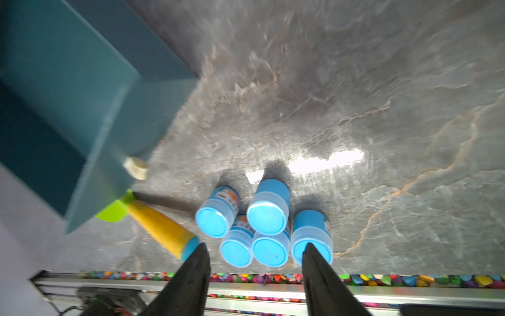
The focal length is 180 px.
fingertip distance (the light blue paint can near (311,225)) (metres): 0.072
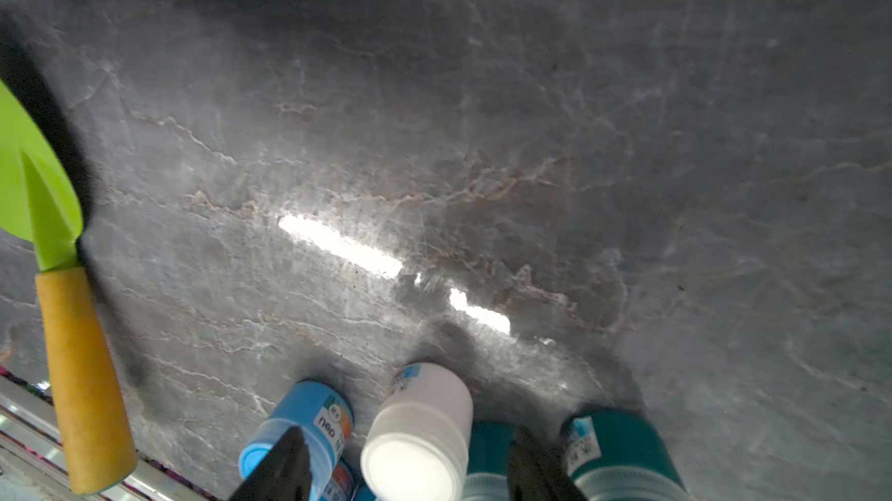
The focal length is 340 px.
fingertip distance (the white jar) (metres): 0.010
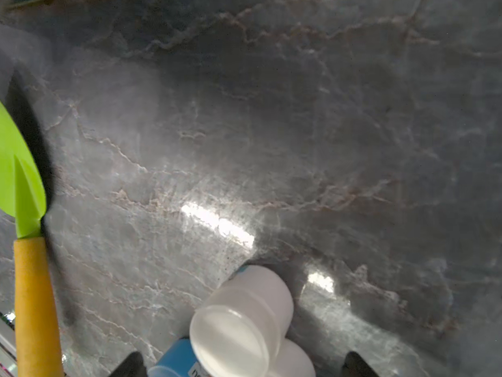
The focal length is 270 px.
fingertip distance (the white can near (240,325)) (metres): 0.015
